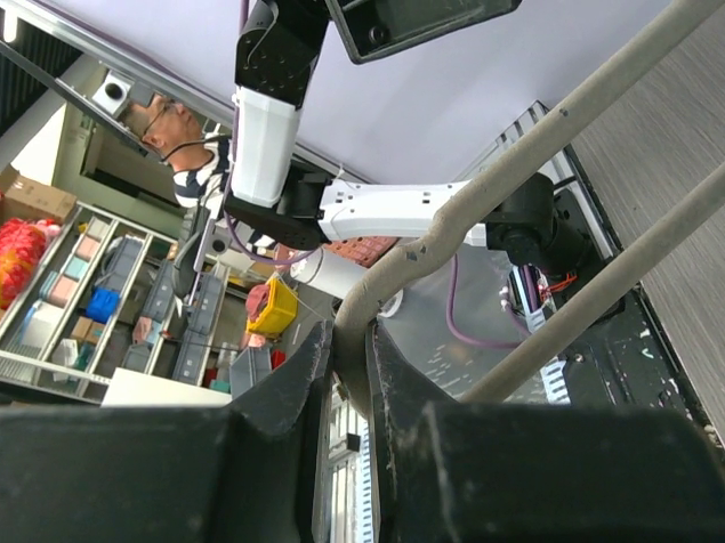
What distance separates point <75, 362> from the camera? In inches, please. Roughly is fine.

130

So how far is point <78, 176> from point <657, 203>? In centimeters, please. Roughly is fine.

466

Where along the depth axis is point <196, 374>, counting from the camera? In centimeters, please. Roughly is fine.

367

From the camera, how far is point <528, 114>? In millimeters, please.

741

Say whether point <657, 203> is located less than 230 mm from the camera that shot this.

no

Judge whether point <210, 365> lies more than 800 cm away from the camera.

no

